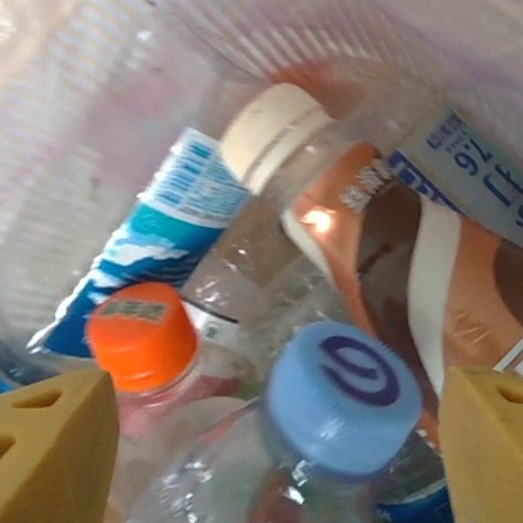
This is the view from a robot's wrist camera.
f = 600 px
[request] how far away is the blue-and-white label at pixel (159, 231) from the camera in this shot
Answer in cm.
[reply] 19.2 centimetres
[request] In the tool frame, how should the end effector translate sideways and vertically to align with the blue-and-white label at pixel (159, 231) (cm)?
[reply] 3.7 centimetres to the left; 2.8 centimetres down
